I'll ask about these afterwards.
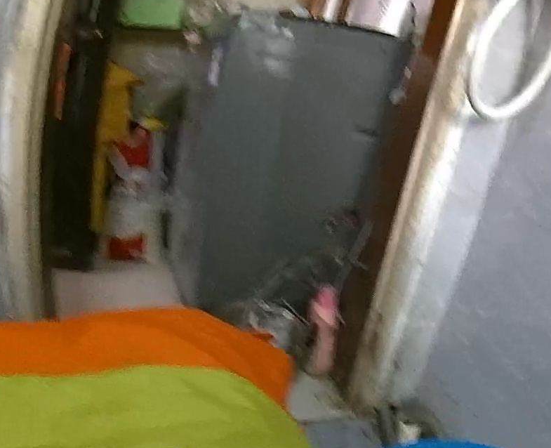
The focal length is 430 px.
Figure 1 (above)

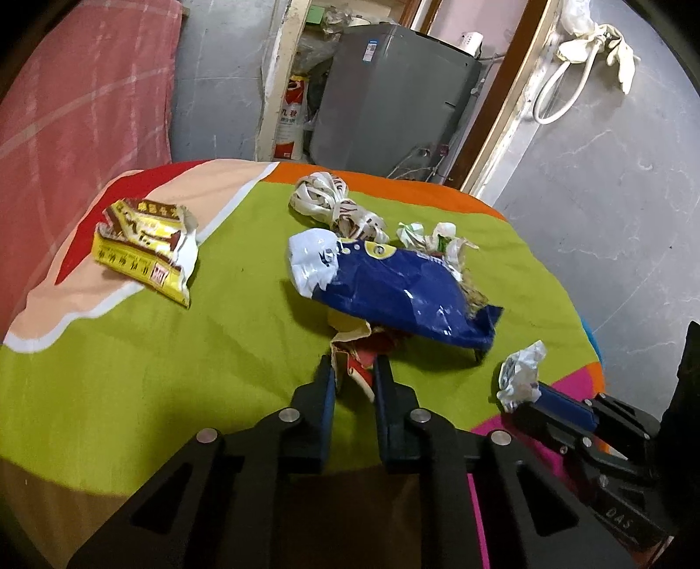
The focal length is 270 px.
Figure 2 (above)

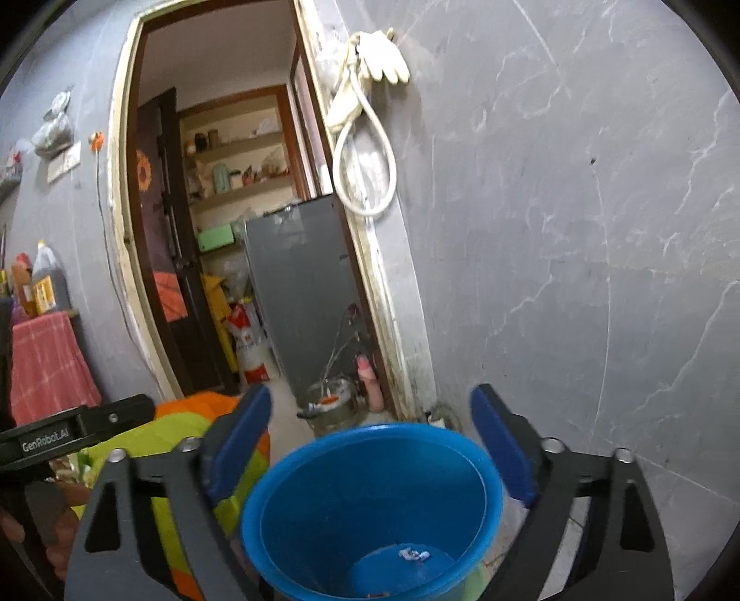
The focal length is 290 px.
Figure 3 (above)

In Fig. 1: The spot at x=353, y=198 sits 116 cm from the camera.
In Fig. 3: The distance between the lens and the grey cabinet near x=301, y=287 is 114 cm.
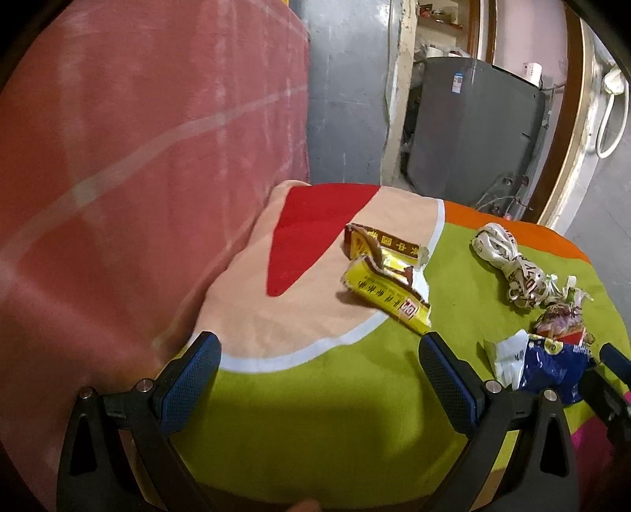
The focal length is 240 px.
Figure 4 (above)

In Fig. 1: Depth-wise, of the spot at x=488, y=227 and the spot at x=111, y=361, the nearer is the spot at x=111, y=361.
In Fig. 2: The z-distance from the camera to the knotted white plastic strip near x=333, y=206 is 18 cm.
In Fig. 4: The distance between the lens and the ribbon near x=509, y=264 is 16 cm.
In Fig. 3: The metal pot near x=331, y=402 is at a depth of 100 cm.
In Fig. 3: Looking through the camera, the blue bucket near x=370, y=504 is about 37 cm away.
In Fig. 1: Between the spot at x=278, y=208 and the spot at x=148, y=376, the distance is 90 cm.
